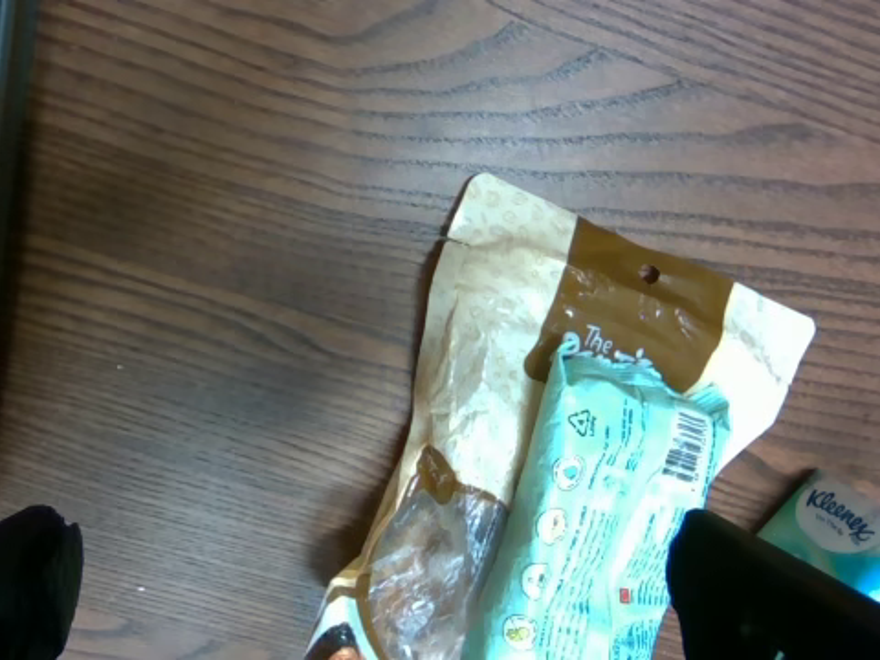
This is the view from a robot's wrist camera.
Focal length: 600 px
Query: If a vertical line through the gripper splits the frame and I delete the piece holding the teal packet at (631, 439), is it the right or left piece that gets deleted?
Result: right
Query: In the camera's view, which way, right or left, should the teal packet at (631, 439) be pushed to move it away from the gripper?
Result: right
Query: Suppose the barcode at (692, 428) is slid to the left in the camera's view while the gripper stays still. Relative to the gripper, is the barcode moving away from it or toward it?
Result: toward it
